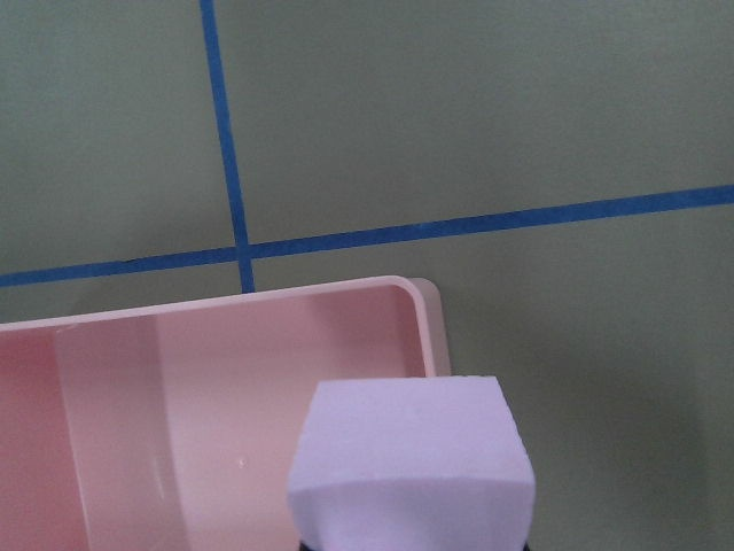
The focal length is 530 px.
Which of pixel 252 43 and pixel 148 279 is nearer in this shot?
pixel 252 43

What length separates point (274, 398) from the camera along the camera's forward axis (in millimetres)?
361

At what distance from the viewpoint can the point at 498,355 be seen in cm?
32.2

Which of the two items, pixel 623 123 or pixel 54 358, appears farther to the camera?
pixel 54 358

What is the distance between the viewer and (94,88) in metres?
0.386

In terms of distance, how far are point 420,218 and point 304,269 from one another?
0.084 m

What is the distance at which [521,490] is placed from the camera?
0.389ft

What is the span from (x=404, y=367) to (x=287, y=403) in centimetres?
8.6

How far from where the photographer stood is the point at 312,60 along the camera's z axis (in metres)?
0.339

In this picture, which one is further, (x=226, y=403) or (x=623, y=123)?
(x=226, y=403)

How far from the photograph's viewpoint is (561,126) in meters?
0.302

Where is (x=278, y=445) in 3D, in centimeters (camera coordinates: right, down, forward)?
(-6.1, 11.8, 36.2)

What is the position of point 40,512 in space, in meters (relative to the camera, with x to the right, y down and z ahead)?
(-0.238, 0.174, 0.384)

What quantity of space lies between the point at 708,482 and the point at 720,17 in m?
0.253

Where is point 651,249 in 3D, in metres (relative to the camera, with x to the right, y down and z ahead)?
(0.159, -0.013, 0.294)

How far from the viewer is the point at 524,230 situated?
12.29 inches

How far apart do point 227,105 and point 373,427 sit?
0.280 metres

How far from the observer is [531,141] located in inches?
12.09

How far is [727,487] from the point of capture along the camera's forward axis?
293 mm

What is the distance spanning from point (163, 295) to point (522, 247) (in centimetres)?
25.2

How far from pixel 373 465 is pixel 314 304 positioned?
224 millimetres

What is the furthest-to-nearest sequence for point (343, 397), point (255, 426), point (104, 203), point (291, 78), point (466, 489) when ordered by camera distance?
point (104, 203), point (255, 426), point (291, 78), point (343, 397), point (466, 489)

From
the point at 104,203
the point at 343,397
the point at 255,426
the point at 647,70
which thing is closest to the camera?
the point at 343,397
